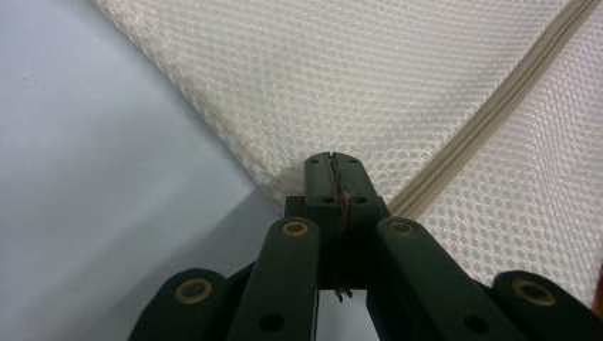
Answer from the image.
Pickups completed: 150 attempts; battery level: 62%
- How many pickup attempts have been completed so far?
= 150 attempts
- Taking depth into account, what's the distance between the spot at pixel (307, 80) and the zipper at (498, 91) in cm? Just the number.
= 9.0
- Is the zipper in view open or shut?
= Shut
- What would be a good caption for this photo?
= A dark robot gripper reaches over a pale mesh fabric with a beige zipper on a light surface.
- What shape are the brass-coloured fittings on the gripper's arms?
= They are round, like small rings.
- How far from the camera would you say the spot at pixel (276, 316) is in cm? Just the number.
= 4.8
